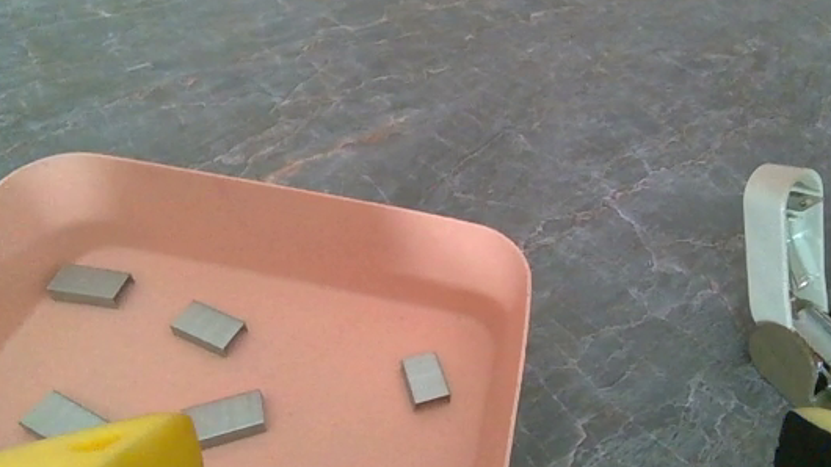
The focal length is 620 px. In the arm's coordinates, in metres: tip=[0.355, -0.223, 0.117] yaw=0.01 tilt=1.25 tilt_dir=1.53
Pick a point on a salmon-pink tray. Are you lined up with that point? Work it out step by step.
Salmon-pink tray: at (510, 307)
Spot straight below the gripper: below the image
Offset right in the image ≈ 0.018 m
Offset up in the image ≈ 0.085 m
Image right, in the arm's axes = (cos(yaw), sin(yaw)) = (cos(0.01), sin(0.01)) = (1.000, 0.010)
Image up, in the arm's axes = (-sin(yaw), cos(yaw)) = (-0.010, 1.000)
Move = offset right × image right + offset up × image up = 0.018 × (1.000, 0.010) + 0.085 × (-0.010, 1.000) = (0.017, 0.085) m
Target = tip + move = (0.355, -0.223) + (0.017, 0.085) = (0.372, -0.138) m
Distance to move = √(0.017² + 0.085²) = 0.087 m
Lined up (within 0.02 m)? 0.087 ≥ 0.02, so no
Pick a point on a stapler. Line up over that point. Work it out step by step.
Stapler: at (778, 254)
Spot straight below the gripper: below the image
Offset right in the image ≈ 0.103 m
Offset up in the image ≈ 0.092 m
Image right, in the arm's axes = (cos(yaw), sin(yaw)) = (cos(0.01), sin(0.01)) = (1.000, 0.010)
Image up, in the arm's axes = (-sin(yaw), cos(yaw)) = (-0.010, 1.000)
Move = offset right × image right + offset up × image up = 0.103 × (1.000, 0.010) + 0.092 × (-0.010, 1.000) = (0.102, 0.093) m
Target = tip + move = (0.355, -0.223) + (0.102, 0.093) = (0.457, -0.130) m
Distance to move = √(0.102² + 0.093²) = 0.138 m
Lined up before moving (within 0.02 m)? 0.138 ≥ 0.02, so no
